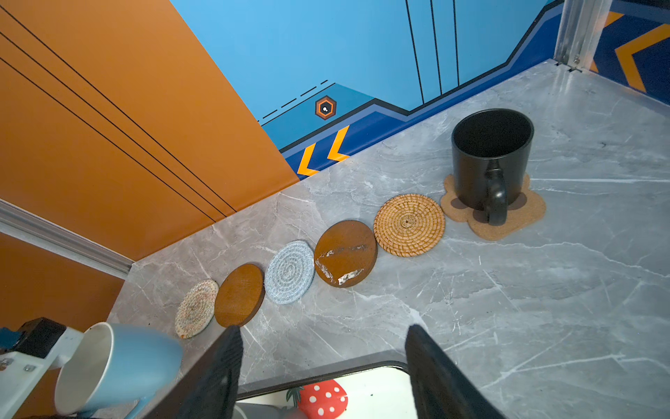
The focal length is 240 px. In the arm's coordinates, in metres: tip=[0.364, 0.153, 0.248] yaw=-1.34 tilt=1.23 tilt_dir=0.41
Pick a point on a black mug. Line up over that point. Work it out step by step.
Black mug: at (491, 160)
Spot straight below the gripper: (423, 389)
Offset right in the image ≈ 0.138 m
Offset up in the image ≈ 0.179 m
Image right, in the arm's axes = (cos(yaw), sin(yaw)) = (cos(-1.34), sin(-1.34)) = (0.229, -0.973)
Image up, in the arm's axes = (-sin(yaw), cos(yaw)) = (0.973, 0.229)
Move = offset right * image right + offset up * image up = 0.138 * (0.229, -0.973) + 0.179 * (0.973, 0.229) = (0.206, -0.093) m
Target = tip + move = (0.364, 0.153) + (0.206, -0.093) = (0.570, 0.060) m
Distance to move = sqrt(0.206^2 + (-0.093)^2) = 0.226 m
Lined up before the move (within 0.02 m)? 0.226 >= 0.02, so no
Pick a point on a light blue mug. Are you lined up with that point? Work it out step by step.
Light blue mug: at (116, 366)
Spot straight below the gripper: (423, 389)
Offset right in the image ≈ -0.300 m
Offset up in the image ≈ 0.022 m
Image right, in the arm's axes = (cos(yaw), sin(yaw)) = (cos(-1.34), sin(-1.34)) = (0.229, -0.973)
Image up, in the arm's axes = (-sin(yaw), cos(yaw)) = (0.973, 0.229)
Move = offset right * image right + offset up * image up = -0.300 * (0.229, -0.973) + 0.022 * (0.973, 0.229) = (-0.047, 0.297) m
Target = tip + move = (0.364, 0.153) + (-0.047, 0.297) = (0.317, 0.450) m
Distance to move = sqrt((-0.047)^2 + 0.297^2) = 0.301 m
Lined up (within 0.02 m)? 0.301 >= 0.02, so no
